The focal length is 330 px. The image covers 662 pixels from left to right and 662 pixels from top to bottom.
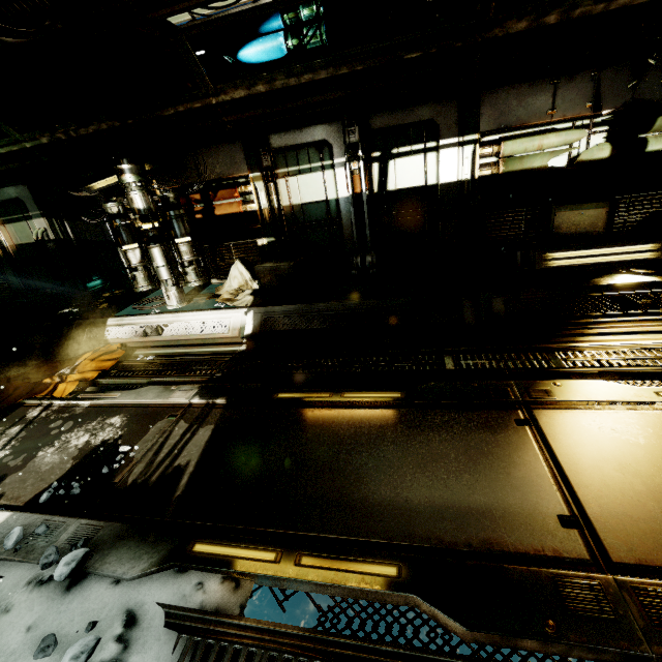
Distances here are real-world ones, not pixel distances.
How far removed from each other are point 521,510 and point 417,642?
2505 mm

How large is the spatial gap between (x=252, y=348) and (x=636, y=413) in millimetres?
4476

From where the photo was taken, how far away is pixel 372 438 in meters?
3.01

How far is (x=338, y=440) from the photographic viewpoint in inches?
120

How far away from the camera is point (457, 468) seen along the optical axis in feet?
8.47

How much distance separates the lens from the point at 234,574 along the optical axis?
6.84 ft

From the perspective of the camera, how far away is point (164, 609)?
6.37ft

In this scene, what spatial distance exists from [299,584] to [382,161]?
6014 mm

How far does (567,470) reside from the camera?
95.6 inches

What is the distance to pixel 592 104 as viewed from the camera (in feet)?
16.2

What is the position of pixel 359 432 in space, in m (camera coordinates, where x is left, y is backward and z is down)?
(-0.27, -3.09, 0.95)

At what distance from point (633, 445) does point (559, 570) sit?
1354 mm

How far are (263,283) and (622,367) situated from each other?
17.1ft

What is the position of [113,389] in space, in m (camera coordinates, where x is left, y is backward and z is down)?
(3.09, -4.70, 0.83)

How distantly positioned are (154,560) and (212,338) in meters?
3.63

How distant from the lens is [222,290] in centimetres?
664

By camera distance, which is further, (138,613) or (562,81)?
(562,81)

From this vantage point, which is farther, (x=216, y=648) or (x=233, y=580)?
(x=233, y=580)

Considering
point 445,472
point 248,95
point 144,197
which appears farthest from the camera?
point 144,197

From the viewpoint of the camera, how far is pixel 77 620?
194 centimetres

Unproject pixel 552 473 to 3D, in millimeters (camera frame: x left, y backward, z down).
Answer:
(-1623, -2422, 1041)

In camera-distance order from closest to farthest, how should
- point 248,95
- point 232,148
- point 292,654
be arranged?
point 292,654, point 248,95, point 232,148

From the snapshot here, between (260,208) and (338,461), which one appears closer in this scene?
(338,461)
